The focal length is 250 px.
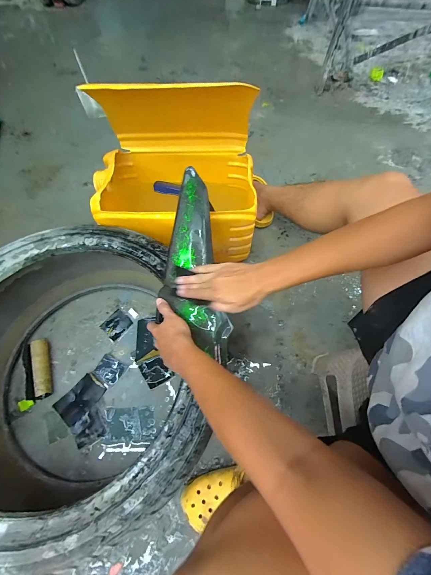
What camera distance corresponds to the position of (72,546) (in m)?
0.339

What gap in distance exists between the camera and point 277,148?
1014 millimetres

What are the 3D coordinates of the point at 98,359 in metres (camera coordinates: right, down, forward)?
(-0.307, 0.190, 0.667)

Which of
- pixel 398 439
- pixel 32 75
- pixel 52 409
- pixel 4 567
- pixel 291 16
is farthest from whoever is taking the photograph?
pixel 291 16

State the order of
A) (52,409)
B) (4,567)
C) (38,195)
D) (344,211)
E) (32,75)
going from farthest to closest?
(32,75), (38,195), (52,409), (344,211), (4,567)

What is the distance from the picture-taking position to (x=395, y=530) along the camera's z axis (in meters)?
0.158

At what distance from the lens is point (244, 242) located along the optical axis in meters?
0.681

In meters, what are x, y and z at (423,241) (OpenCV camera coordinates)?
(0.245, -0.054, 0.298)

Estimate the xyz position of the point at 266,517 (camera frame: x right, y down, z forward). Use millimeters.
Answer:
(44, 199, 218)

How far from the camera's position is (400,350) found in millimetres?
304

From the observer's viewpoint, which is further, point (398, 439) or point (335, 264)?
point (335, 264)

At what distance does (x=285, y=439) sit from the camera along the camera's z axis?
22.6 centimetres

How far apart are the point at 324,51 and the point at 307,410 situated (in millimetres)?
1721

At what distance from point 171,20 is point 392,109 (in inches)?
48.29

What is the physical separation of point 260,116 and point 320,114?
0.270m

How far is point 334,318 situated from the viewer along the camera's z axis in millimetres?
721

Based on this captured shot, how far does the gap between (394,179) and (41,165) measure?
1.156 m

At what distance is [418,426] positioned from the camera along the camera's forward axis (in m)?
0.220

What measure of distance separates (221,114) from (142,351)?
0.626m

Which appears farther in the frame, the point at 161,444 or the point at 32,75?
the point at 32,75

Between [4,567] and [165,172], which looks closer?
[4,567]

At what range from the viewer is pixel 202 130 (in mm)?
649

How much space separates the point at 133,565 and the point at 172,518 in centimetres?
9.9
